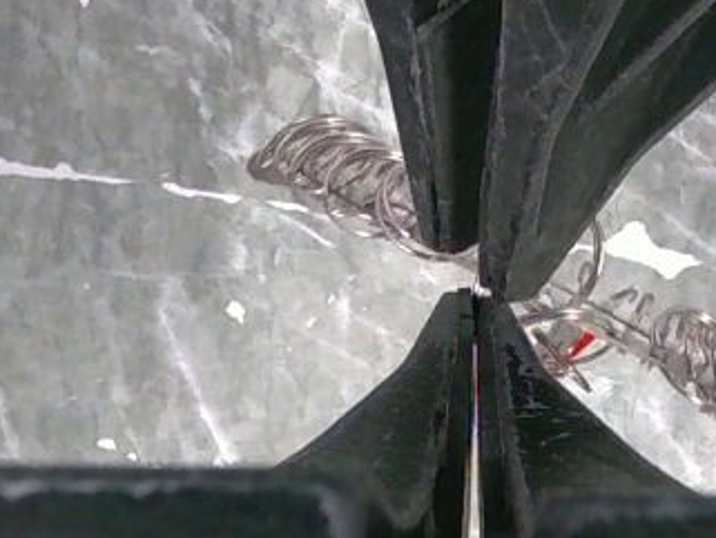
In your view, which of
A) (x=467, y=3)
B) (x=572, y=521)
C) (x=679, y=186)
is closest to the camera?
(x=572, y=521)

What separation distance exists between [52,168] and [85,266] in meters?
0.04

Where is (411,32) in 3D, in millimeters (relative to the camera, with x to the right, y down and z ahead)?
(6, -28, 101)

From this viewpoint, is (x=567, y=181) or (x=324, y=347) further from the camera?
(x=324, y=347)

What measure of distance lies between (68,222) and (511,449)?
30.5 centimetres

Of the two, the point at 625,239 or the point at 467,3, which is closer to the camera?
the point at 467,3

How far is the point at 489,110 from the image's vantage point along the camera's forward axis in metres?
0.10

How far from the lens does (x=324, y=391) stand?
351mm

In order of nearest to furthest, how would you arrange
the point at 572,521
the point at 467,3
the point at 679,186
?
the point at 572,521 < the point at 467,3 < the point at 679,186

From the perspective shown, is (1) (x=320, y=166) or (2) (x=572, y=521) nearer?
(2) (x=572, y=521)

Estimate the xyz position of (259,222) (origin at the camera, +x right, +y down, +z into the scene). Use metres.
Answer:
(-0.037, -0.019, 0.353)

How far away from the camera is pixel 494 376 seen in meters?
0.11

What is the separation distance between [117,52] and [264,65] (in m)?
0.06

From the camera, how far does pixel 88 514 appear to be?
0.118 ft

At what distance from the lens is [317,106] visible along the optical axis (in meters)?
0.35

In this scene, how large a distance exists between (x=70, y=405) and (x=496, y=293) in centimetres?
26.6

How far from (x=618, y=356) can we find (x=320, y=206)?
0.437 ft

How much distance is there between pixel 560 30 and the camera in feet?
0.28

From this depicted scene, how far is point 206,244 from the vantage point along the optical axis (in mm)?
355

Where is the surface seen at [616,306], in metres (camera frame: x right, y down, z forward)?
(0.104, 0.015, 0.343)

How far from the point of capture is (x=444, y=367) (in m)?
0.11

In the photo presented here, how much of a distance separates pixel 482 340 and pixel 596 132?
0.03 m

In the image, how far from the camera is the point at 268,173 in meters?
0.35
